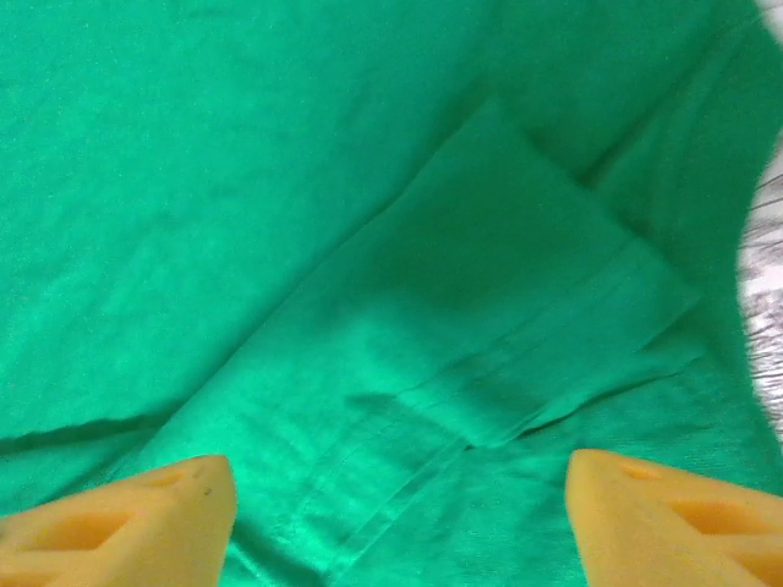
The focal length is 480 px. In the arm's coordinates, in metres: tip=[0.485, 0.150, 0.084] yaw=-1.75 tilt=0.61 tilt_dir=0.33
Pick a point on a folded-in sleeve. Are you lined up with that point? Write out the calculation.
Folded-in sleeve: at (514, 307)
Spot straight below the gripper: (463, 420)
Gap right in the image: about 0.017 m
Gap up in the image: about 0.036 m
Image right, in the arm's axes = (cos(yaw), sin(yaw)) = (cos(-1.75), sin(-1.75)) = (-0.178, -0.984)
Image up, in the arm's axes = (-sin(yaw), cos(yaw)) = (0.984, -0.178)
Move = gap right * image right + gap up * image up = 0.017 * (-0.178, -0.984) + 0.036 * (0.984, -0.178) = (0.032, -0.023) m
Goal = tip + move = (0.485, 0.150) + (0.032, -0.023) = (0.517, 0.127) m
Distance to move = sqrt(0.032^2 + (-0.023)^2) = 0.039 m
Lined up (within 0.02 m)? 0.039 >= 0.02, so no
